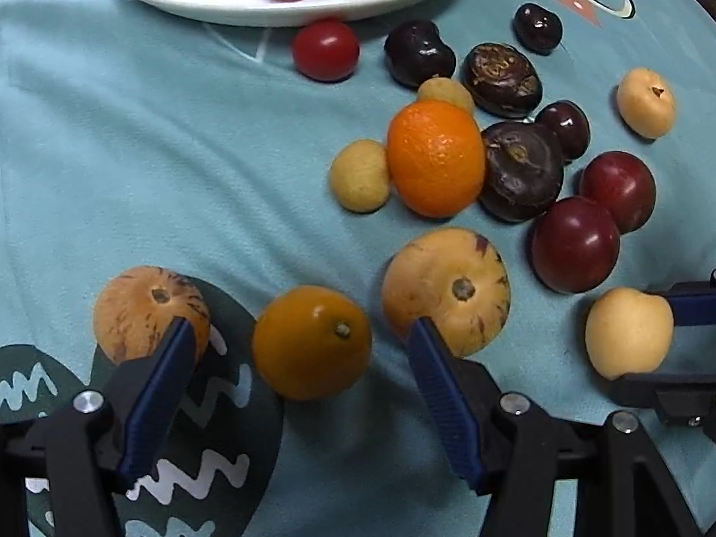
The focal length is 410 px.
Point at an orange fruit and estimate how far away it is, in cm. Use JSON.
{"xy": [433, 143], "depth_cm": 13.3}
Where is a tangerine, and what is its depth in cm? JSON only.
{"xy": [313, 340], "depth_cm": 10.1}
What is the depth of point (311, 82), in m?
0.190
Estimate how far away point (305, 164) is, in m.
0.172
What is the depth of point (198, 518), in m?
0.116
